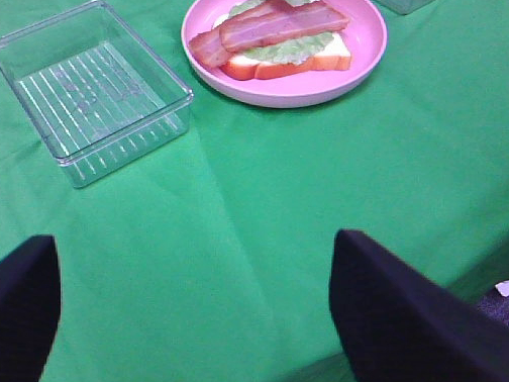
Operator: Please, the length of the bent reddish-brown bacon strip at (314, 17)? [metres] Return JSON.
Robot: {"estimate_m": 0.133}
